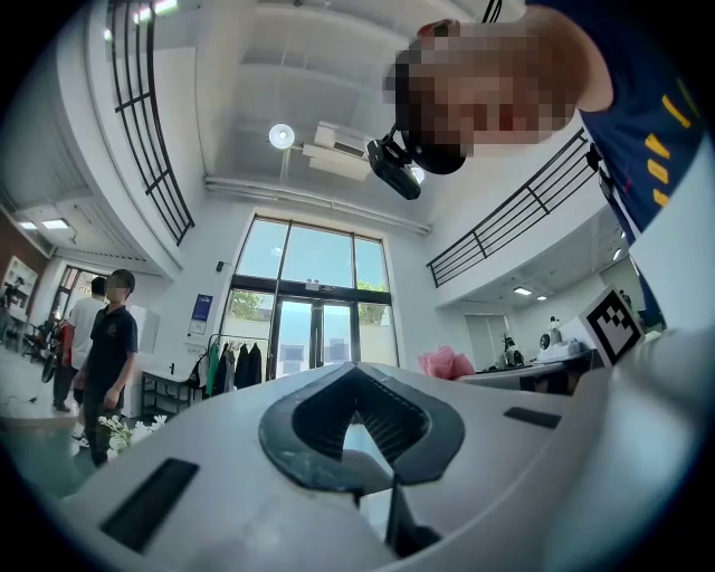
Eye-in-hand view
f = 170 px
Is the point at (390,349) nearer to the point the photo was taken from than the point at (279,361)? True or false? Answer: False.
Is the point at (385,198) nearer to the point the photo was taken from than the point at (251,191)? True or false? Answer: False.
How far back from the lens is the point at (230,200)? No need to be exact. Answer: Its depth is about 3.4 m.
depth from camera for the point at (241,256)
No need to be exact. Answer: It's roughly 3.2 m from the lens.
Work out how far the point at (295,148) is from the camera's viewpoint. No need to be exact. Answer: Its depth is about 3.0 m.
